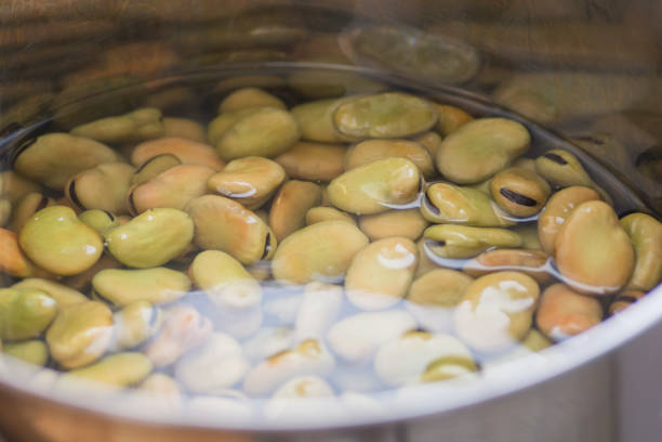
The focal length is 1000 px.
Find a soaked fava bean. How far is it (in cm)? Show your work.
Location: (62, 158)
Edge pixels: (14, 166), (114, 151)
Size in the image = sqrt((114 - 14)^2 + (166 - 151)^2) = 101 px
Actual size ≈ 2.4 cm
Distance from the camera = focal length * actual size / size in the image = 1000 * 2.4 / 101 = 23.8 cm
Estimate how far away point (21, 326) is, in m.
0.196
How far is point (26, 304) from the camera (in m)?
0.196
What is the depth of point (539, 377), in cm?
15.0
